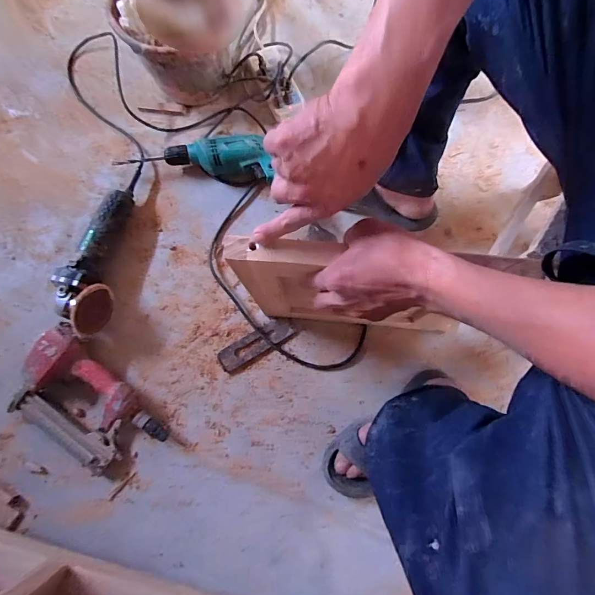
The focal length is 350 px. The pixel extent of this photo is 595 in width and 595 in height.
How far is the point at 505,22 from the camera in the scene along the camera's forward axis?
13.12 inches

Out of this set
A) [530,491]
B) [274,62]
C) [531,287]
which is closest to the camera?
[530,491]

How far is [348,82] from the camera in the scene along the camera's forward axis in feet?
0.800

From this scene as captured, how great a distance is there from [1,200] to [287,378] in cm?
70.3

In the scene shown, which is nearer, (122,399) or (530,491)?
(530,491)

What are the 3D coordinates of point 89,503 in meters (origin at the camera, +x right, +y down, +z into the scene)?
(-0.351, 0.346, 0.628)

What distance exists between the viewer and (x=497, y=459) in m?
0.267

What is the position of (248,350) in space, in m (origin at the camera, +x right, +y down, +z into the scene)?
(-0.091, 0.099, 0.679)

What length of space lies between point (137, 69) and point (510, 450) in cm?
106.3

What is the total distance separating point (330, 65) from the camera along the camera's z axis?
2.761 feet

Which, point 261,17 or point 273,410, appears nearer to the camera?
point 273,410

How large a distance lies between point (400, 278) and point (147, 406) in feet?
1.784

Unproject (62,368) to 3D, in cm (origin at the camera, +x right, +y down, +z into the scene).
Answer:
(-40.2, 11.8, 62.2)

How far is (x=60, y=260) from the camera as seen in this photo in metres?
0.728

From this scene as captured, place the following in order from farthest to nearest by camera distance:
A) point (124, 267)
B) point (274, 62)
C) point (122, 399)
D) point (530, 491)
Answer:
point (274, 62), point (124, 267), point (122, 399), point (530, 491)

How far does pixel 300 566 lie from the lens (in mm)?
601

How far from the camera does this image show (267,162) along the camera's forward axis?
71.4 centimetres

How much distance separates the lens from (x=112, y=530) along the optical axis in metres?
0.616

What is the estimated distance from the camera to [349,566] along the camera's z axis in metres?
0.604

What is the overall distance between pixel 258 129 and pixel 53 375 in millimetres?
640

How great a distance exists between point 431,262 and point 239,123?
26.47 inches

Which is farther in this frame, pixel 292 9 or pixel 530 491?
pixel 292 9

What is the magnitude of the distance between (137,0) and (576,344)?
852 mm
